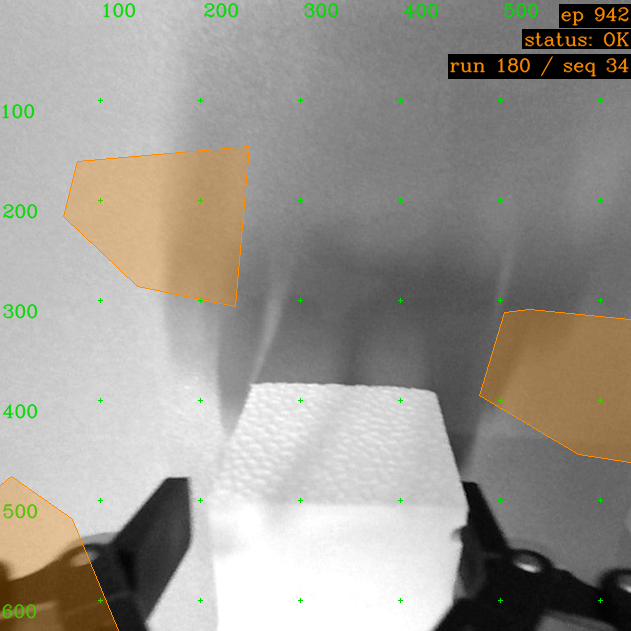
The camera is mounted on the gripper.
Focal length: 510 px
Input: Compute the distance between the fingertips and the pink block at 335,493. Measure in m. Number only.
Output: 0.054
